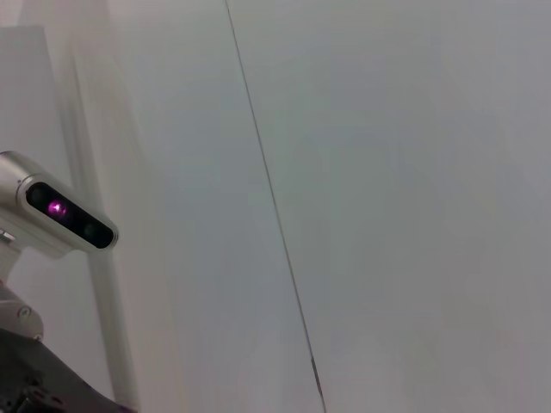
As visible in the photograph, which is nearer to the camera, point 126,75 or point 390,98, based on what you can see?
point 390,98

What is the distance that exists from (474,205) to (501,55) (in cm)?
12.0

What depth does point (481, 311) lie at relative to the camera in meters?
0.45

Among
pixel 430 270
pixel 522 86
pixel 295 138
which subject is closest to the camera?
pixel 522 86

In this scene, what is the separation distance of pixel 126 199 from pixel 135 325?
0.957 ft

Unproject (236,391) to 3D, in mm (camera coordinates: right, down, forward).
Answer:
(-69, 281, 802)

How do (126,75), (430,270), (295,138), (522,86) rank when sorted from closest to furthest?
1. (522,86)
2. (430,270)
3. (295,138)
4. (126,75)

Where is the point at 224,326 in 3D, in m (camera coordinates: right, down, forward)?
(-0.088, 0.183, 0.810)

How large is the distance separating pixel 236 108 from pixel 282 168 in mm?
125

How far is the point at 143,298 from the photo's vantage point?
1099 millimetres

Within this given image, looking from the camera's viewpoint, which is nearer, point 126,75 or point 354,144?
point 354,144

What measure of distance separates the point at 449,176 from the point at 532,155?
0.238ft

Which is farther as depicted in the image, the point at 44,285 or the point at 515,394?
the point at 44,285

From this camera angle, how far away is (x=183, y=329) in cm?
94.2

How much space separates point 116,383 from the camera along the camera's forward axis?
4.404ft

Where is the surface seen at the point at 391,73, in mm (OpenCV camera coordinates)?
(102, -125, 486)

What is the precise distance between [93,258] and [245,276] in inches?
30.85

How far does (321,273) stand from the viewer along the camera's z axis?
60.0 centimetres

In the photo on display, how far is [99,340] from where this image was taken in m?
1.34

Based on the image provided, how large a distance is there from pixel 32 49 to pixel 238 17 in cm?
94.6

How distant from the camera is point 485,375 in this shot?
0.45 meters

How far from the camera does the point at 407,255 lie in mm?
499

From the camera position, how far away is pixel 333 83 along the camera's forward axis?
546mm
